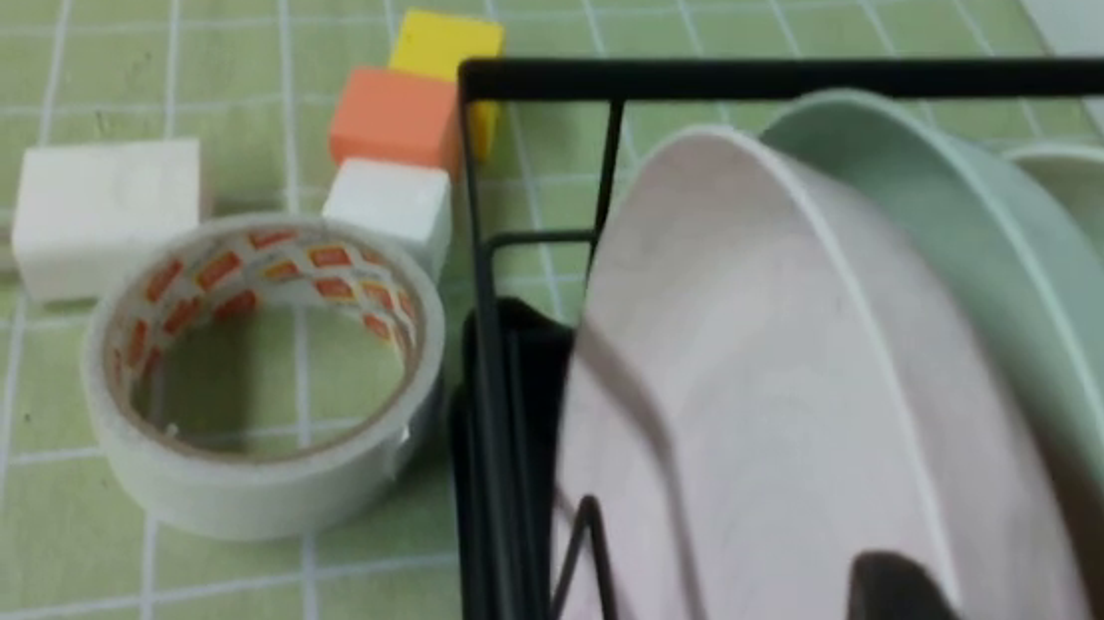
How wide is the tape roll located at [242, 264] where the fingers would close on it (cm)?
8.9 cm
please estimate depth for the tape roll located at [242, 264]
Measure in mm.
349 mm
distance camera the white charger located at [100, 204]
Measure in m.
0.358 m
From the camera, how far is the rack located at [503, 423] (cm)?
20.2 cm
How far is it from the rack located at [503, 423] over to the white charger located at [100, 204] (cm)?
21.2 cm
